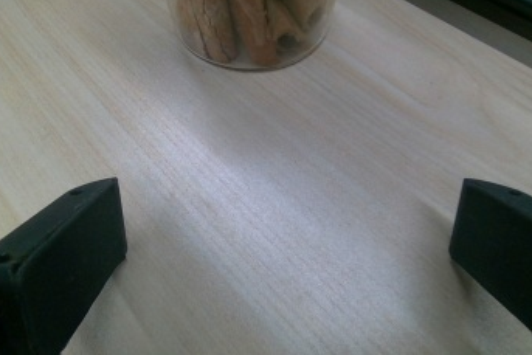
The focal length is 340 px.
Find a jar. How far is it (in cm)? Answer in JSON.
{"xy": [252, 25], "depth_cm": 11.1}
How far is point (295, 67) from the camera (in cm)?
12.8
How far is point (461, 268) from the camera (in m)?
0.09
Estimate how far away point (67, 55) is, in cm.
13.1
